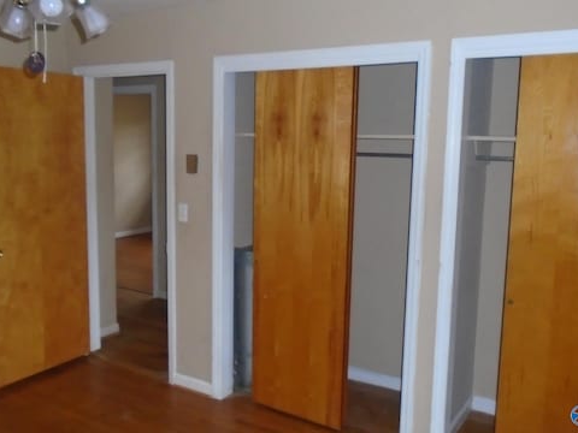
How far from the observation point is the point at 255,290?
364 centimetres

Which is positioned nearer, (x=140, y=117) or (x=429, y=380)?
(x=429, y=380)

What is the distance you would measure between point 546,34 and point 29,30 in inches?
88.7

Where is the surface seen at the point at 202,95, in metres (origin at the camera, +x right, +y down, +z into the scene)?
(-0.54, -0.76, 3.66)

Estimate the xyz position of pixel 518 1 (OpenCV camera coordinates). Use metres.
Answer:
(1.03, -0.96, 2.67)

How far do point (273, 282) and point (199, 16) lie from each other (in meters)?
1.71

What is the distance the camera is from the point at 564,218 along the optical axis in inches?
112

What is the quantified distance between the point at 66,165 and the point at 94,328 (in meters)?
1.31

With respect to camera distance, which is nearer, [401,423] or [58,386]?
[401,423]

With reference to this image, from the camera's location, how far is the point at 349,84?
10.4 ft

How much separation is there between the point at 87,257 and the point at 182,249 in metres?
0.97

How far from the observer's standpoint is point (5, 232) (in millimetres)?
3749

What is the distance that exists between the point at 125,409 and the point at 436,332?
1.98 metres

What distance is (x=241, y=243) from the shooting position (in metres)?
4.11

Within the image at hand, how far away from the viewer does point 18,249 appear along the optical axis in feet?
12.6

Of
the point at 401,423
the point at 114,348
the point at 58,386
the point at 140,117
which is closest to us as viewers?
the point at 401,423

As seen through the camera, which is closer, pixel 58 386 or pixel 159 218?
pixel 58 386

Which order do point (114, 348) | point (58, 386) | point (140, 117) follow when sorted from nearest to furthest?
1. point (58, 386)
2. point (114, 348)
3. point (140, 117)

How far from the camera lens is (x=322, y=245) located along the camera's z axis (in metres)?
3.36

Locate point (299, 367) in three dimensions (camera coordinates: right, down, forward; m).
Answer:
(0.06, 0.91, 3.53)

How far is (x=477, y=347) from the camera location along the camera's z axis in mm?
3810

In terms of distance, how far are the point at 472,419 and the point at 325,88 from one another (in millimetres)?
2237

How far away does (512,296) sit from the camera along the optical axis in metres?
2.99
